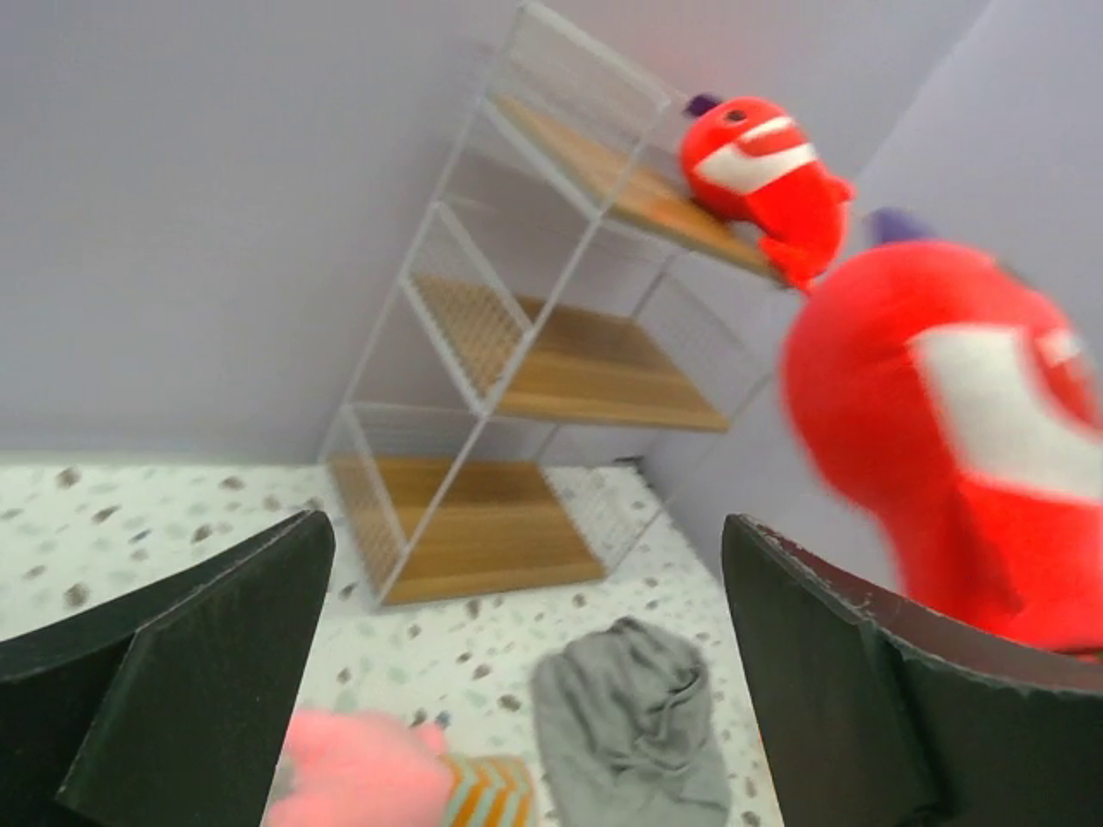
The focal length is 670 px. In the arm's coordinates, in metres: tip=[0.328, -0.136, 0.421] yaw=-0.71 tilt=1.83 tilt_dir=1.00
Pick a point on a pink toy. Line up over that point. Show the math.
Pink toy: at (373, 771)
Spot straight below the gripper: below the picture
Offset right in the picture ≈ 0.049 m
Offset up in the picture ≈ 0.128 m
Picture right, in the arm's axes = (cos(yaw), sin(yaw)) = (cos(-0.71), sin(-0.71)) = (0.758, -0.652)
Picture up, in the arm's axes = (-sin(yaw), cos(yaw)) = (0.652, 0.758)
Move = offset right * picture right + offset up * picture up = 0.049 * (0.758, -0.652) + 0.128 * (0.652, 0.758) = (0.121, 0.065) m
Goal = tip + move = (0.328, -0.136) + (0.121, 0.065) = (0.449, -0.071) m
Distance to move = sqrt(0.121^2 + 0.065^2) = 0.137 m
Lined up before the move (within 0.02 m)? 0.137 >= 0.02, so no
